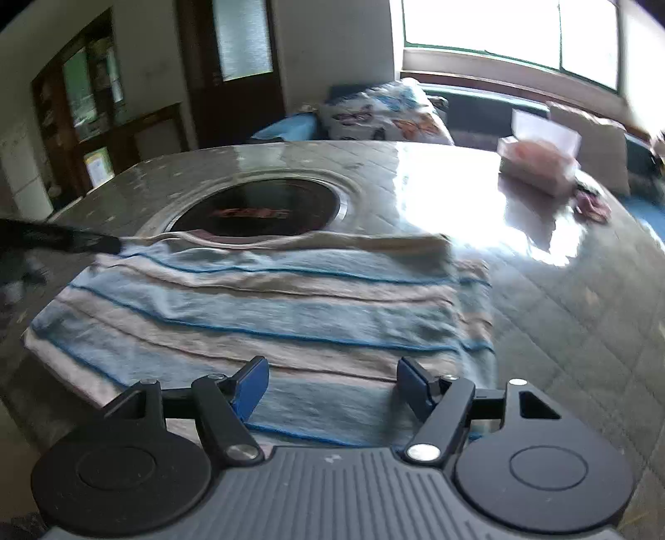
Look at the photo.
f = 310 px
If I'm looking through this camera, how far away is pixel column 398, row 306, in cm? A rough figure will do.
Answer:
~21 centimetres.
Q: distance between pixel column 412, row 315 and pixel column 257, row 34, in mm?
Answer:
~2752 millimetres.
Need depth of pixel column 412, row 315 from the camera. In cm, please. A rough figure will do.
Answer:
~20 centimetres.
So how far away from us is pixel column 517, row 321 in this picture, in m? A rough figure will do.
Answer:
~0.21 metres.
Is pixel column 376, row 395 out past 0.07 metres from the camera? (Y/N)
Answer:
Y.
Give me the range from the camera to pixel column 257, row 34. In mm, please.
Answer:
~1855 millimetres.
